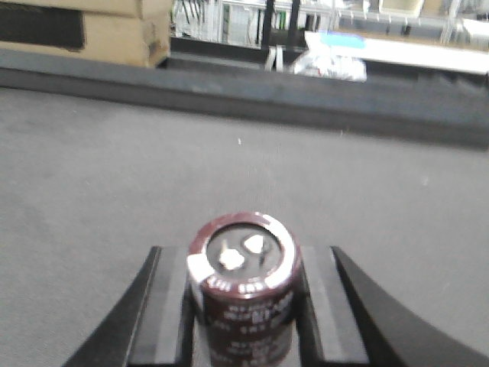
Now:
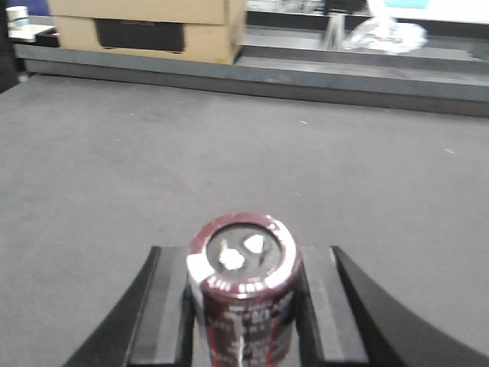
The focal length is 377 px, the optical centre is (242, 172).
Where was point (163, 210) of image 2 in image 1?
out of view
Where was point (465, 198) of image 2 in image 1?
[371, 222]
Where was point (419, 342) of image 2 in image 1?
on the gripper
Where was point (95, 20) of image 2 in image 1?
out of view
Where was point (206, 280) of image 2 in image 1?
moved
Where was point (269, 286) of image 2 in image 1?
moved
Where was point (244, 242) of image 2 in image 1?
moved
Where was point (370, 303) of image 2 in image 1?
on the gripper
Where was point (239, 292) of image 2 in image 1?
moved
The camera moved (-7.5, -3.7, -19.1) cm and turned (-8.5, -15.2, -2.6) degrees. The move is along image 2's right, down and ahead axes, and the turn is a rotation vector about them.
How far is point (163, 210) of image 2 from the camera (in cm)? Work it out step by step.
In image 1: out of view, so can't triangulate
Estimated depth ≈ 61.4 cm
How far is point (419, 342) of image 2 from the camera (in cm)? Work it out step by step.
In image 1: it moves with the camera, so can't triangulate
Estimated depth ≈ 7.2 cm
